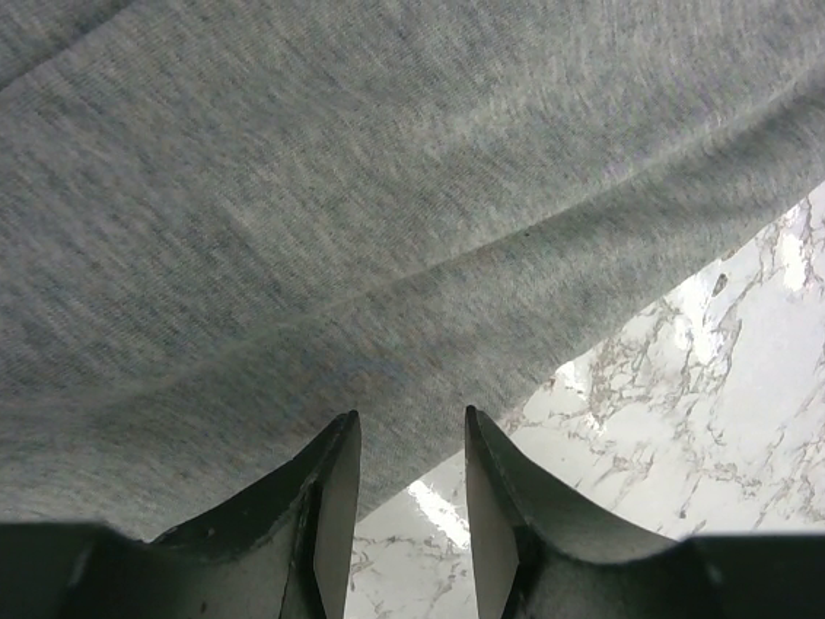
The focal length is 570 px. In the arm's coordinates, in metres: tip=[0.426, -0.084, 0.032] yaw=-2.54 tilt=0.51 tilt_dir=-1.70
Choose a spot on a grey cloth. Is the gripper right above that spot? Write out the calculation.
Grey cloth: pixel (239, 222)
Spot straight below the gripper: (394, 399)
Offset right in the image ≈ -0.035 m
Offset up in the image ≈ 0.059 m
Image right, in the arm's axes = (cos(yaw), sin(yaw)) = (cos(-2.54), sin(-2.54)) = (-0.824, -0.566)
Image up, in the arm's axes = (-sin(yaw), cos(yaw)) = (0.566, -0.824)
Move = offset right · image right + offset up · image up = -0.035 · (-0.824, -0.566) + 0.059 · (0.566, -0.824) = (0.062, -0.029) m
New position = tip + move = (0.426, -0.084) + (0.062, -0.029) = (0.488, -0.113) m
Distance to move = √(0.062² + (-0.029)²) = 0.068 m
Lined up (within 0.02 m)? 0.068 ≥ 0.02, so no
